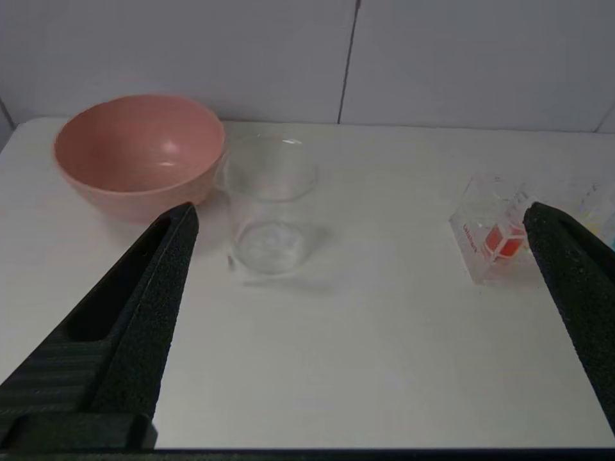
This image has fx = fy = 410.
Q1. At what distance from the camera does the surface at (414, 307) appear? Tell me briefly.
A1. The depth of the surface at (414, 307) is 38.2 cm.

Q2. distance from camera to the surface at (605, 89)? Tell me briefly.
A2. Measured from the camera, the surface at (605, 89) is 54.9 cm away.

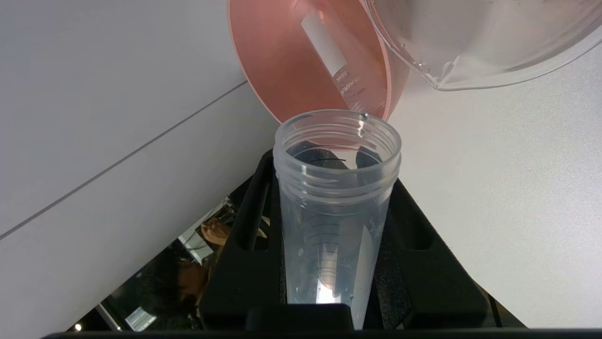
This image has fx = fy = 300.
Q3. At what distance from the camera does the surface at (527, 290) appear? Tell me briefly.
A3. The depth of the surface at (527, 290) is 30.7 cm.

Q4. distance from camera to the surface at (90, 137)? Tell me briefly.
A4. Measured from the camera, the surface at (90, 137) is 29.1 cm away.

